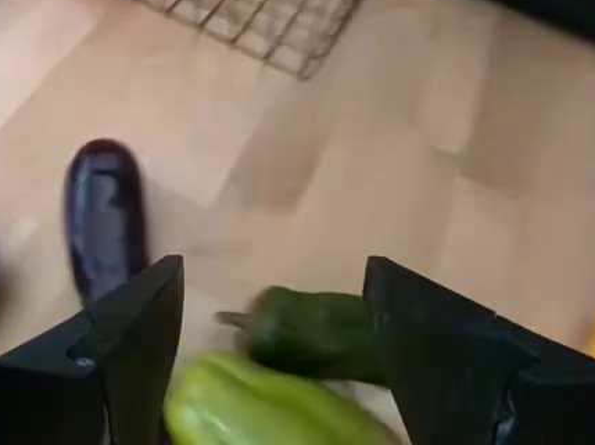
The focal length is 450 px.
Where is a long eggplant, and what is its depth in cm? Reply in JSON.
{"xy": [104, 212], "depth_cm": 22.8}
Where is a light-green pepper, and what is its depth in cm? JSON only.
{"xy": [251, 411], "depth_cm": 18.8}
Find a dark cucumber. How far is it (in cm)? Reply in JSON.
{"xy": [311, 332], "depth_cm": 22.0}
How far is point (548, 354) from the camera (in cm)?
6.1
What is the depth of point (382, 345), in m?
0.09
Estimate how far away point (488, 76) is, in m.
0.36
